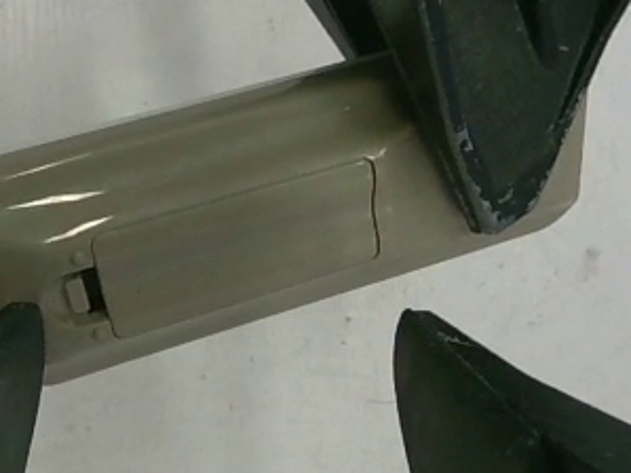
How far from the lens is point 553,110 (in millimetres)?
160

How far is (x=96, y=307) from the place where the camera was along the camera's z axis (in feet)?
0.480

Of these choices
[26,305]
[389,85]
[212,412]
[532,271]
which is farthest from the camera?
[532,271]

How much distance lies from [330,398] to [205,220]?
0.266 meters

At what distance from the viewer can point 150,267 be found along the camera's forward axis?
0.147m

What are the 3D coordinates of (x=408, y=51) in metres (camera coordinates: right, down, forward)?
(0.015, -0.031, 0.142)

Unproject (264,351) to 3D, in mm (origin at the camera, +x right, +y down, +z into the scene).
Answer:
(-24, 53, 384)

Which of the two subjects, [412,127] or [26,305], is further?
[412,127]

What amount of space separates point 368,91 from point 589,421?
0.268 feet

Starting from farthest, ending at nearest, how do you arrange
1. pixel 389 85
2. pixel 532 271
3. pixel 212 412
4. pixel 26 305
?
pixel 532 271 > pixel 212 412 > pixel 389 85 > pixel 26 305

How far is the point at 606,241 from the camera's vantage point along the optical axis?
499 millimetres

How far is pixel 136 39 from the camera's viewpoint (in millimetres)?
356

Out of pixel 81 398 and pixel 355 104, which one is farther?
pixel 81 398

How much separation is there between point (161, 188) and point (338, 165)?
3.4cm

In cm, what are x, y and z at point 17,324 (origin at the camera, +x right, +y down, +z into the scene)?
(-4.8, 1.4, 13.1)

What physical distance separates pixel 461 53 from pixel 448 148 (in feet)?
0.063

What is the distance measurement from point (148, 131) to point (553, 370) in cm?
37.6

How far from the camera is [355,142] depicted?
157 mm

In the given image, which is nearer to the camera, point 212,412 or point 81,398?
point 81,398

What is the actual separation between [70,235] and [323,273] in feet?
0.165

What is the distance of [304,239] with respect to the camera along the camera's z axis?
0.159m

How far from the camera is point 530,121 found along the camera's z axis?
0.159 m

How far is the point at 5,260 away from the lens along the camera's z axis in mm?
138
